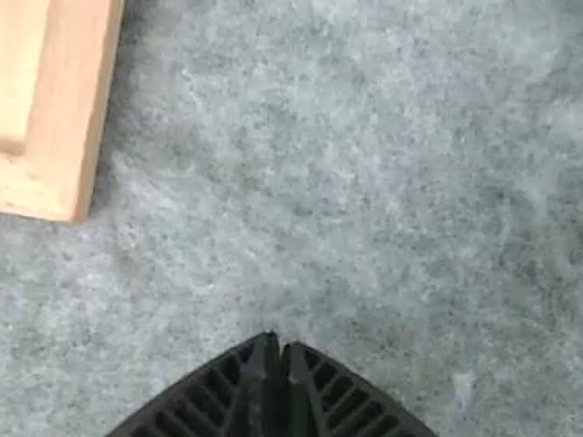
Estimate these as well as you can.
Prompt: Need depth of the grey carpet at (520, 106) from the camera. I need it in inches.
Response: 5.4 in

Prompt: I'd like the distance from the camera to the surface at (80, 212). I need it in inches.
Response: 4.8 in

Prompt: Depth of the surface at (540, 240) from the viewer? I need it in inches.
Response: 5.4 in

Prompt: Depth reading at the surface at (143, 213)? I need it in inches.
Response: 5.1 in

